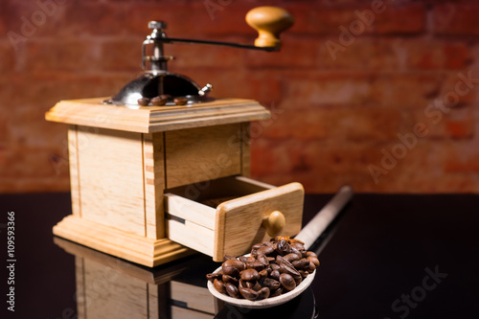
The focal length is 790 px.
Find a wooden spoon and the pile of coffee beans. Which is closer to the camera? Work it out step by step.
Wooden spoon: at (307, 241), depth: about 53.7 cm
Pile of coffee beans: at (265, 269), depth: about 45.6 cm
Compare the depths: 45.6 < 53.7
Answer: pile of coffee beans
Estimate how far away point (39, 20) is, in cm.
76.3
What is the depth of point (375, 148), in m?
0.796
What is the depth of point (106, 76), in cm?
77.2
